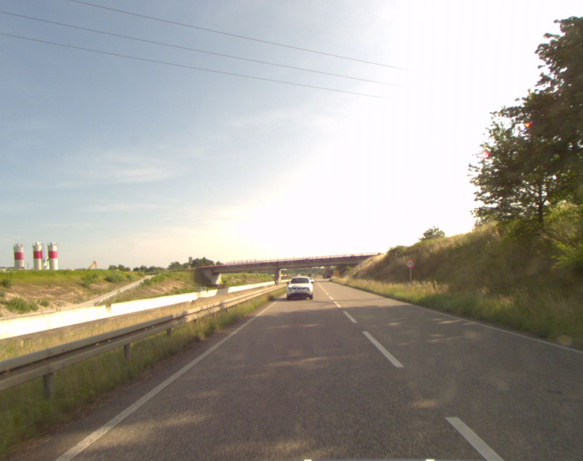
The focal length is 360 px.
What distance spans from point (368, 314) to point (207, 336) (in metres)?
7.10

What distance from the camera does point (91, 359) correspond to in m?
5.32

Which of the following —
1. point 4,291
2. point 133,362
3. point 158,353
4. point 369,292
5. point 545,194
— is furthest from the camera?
point 4,291

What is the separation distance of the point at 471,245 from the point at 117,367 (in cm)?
2852

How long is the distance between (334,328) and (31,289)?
74287mm

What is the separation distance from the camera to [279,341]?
9.11m

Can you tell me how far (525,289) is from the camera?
1483cm

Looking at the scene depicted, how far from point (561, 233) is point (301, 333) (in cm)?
1408

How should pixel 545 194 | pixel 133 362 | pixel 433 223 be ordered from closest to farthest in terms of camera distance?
pixel 133 362, pixel 545 194, pixel 433 223

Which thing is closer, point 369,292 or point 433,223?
point 369,292

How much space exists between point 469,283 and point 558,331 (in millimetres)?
14024

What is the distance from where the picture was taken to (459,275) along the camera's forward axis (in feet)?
76.2

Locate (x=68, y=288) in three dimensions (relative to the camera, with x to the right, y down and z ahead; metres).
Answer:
(-46.15, 12.43, 76.77)

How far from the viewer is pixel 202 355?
7.85m

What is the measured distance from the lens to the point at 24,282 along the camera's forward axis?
68442mm

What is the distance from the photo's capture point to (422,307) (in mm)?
16389

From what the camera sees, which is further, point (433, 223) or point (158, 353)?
point (433, 223)

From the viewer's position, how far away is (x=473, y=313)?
11.7 metres

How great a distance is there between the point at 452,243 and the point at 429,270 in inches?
216

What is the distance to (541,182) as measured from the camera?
18265mm

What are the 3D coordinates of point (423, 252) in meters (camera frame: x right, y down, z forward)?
(15.19, 2.62, 40.37)

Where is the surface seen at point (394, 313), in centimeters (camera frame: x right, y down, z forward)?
(427, 341, 1426)

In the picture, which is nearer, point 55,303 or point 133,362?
point 133,362
